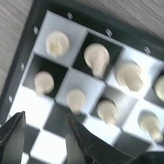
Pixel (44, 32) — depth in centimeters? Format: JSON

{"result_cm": 16.1}

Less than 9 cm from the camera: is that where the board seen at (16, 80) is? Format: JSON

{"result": false}

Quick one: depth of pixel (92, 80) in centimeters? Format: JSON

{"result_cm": 17.3}

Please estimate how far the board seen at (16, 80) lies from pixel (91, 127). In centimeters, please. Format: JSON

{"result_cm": 7.6}

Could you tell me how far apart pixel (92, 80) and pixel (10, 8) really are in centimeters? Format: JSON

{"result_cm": 9.0}

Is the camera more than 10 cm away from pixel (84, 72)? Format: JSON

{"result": true}

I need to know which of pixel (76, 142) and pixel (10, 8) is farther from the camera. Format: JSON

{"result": "pixel (10, 8)"}

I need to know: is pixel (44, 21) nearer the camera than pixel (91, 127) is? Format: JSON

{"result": true}

